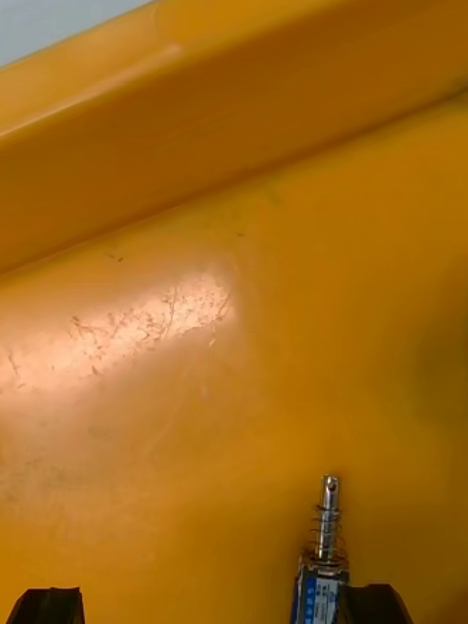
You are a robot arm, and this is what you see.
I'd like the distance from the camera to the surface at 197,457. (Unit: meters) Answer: 0.169 m
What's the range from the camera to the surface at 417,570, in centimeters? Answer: 15.9 cm
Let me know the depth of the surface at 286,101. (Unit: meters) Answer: 0.137 m
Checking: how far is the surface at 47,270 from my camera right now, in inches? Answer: 7.0 in
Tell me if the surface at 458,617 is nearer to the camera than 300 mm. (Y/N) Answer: Y
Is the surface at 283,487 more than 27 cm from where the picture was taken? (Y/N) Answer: N
